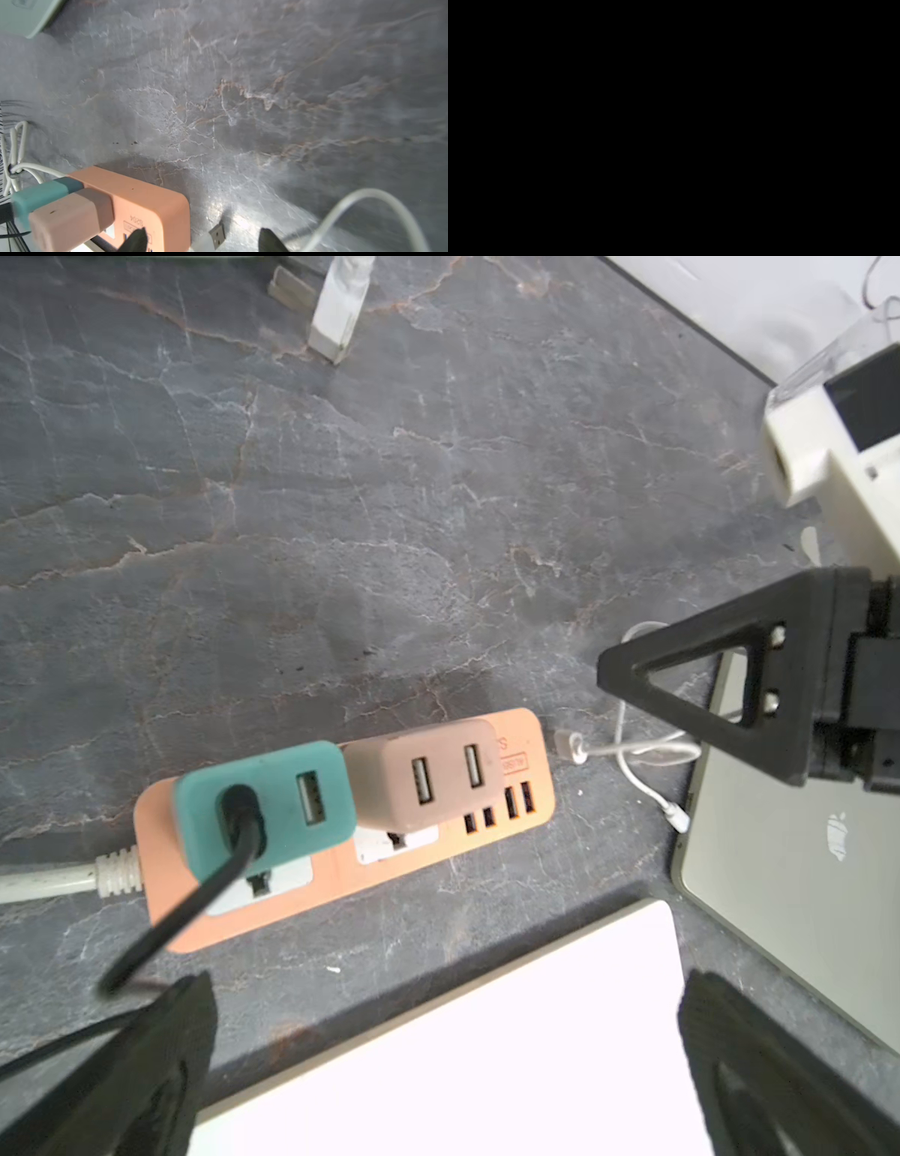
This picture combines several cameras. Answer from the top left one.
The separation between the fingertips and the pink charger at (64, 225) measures 105 mm.
